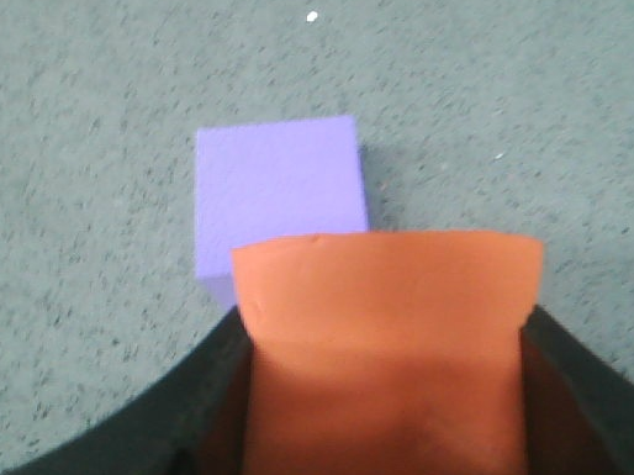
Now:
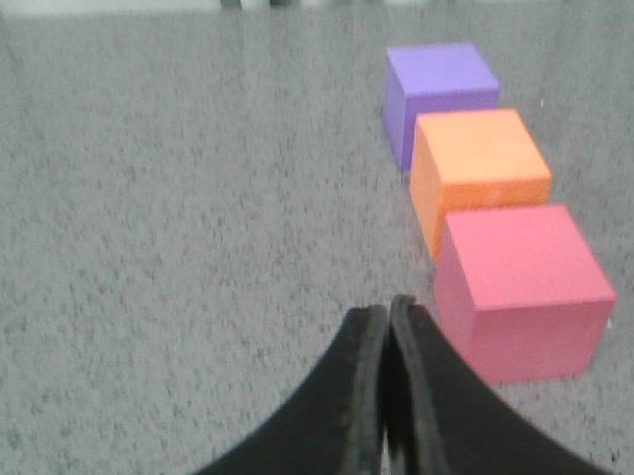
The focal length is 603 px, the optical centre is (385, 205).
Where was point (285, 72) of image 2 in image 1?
[107, 73]
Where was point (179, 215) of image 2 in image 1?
out of view
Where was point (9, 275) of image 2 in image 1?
out of view
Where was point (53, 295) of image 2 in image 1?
out of view
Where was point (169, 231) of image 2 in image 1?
out of view
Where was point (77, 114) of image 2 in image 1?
out of view
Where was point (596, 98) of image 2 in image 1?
[589, 154]
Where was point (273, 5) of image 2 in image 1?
out of view
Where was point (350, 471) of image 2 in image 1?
on the gripper
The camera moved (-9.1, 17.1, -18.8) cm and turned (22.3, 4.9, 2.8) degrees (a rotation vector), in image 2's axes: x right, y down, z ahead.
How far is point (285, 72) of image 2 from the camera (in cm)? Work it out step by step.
Match in image 1: (107, 73)
Lens distortion: small
Corrected for the turn = (107, 73) rotated by (-22.3, -4.9, -2.8) degrees = (42, 326)
Disparity in y = 326 - 72 = 254 px
Pixels from centre = 326 - 205 = 121 px
Depth = (focal length · move down - pixels from centre · move ahead) / disparity = (603 · 17.1 - 121 · (-18.8)) / 254 = (10311.3 - (-2274.8)) / 254 = 12586.1 / 254 = 49.6 cm
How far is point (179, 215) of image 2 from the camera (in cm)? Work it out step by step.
Match in image 1: out of view, so can't triangulate
Depth ≈ 36.0 cm
